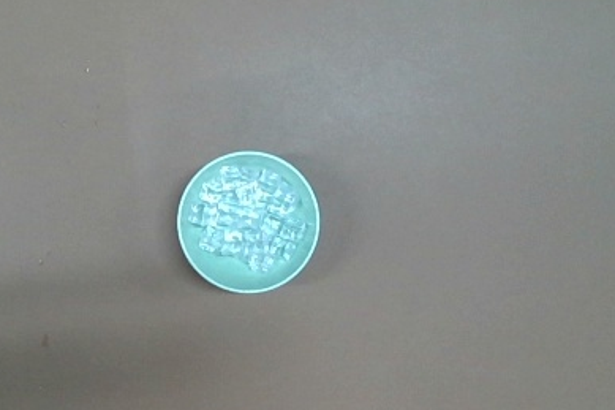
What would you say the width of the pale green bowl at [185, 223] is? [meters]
0.135 m
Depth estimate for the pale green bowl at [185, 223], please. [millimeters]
586 mm
